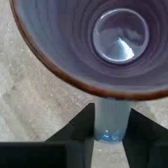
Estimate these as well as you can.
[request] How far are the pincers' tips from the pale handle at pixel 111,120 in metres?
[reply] 0.030
